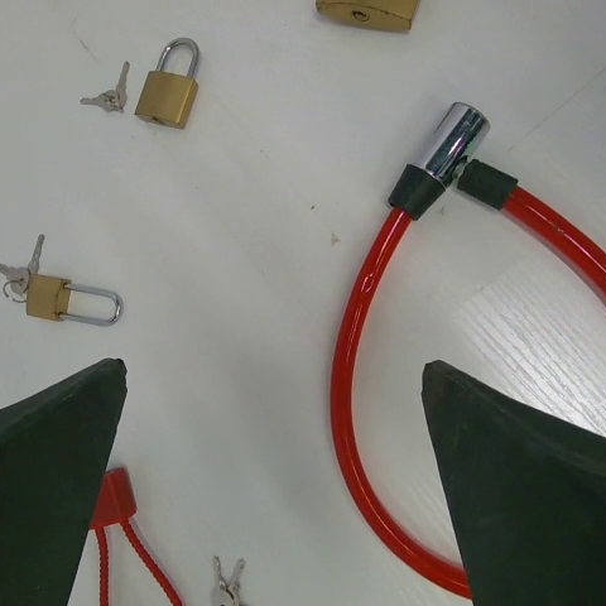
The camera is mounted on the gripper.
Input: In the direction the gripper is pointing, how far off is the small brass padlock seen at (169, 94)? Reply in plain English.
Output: Along the gripper's pointing direction, the small brass padlock seen at (169, 94) lies ahead of the fingertips by 23.0 centimeters.
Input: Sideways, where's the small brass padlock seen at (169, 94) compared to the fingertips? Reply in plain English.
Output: Seen from the wrist camera, the small brass padlock seen at (169, 94) is offset from the fingertips by 7.0 centimeters to the left.
